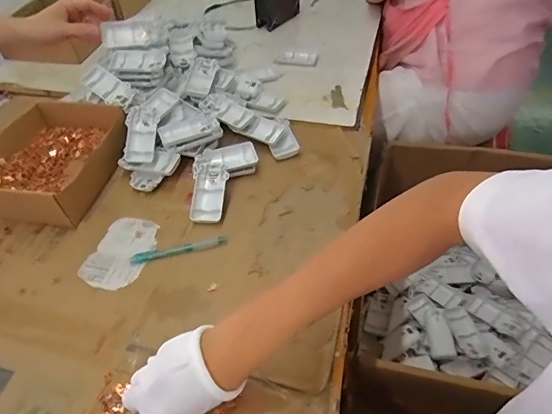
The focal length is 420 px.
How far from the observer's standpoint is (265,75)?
817 mm

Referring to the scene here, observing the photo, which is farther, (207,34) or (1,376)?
(207,34)

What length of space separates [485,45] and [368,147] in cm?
39.1

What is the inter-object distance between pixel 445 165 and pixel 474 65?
19.5 cm

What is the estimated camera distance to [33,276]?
21.47 inches

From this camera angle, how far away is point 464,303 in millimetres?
806

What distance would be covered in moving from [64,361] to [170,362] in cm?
17.1

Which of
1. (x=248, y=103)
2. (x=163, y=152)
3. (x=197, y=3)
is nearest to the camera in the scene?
(x=163, y=152)

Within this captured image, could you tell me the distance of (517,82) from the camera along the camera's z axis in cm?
82.9

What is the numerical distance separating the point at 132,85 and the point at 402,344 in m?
0.669

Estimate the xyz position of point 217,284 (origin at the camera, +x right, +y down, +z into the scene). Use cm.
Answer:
(-7.4, 9.8, 52.8)

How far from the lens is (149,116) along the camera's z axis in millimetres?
665

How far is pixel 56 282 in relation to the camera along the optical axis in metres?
0.538

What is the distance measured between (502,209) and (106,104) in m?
0.605

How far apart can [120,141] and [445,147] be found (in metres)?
0.607

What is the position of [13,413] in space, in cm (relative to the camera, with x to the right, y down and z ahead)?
(-27.6, 21.6, 43.5)

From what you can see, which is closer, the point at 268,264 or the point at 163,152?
the point at 268,264

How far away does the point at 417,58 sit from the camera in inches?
32.96

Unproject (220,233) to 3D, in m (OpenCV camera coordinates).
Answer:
(-0.076, 0.036, 0.576)

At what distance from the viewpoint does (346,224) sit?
1.963 ft

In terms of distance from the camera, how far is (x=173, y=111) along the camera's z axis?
0.688 meters

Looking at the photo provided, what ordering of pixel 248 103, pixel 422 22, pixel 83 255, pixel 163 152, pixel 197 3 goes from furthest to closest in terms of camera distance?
1. pixel 197 3
2. pixel 422 22
3. pixel 248 103
4. pixel 163 152
5. pixel 83 255

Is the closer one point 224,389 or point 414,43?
point 224,389
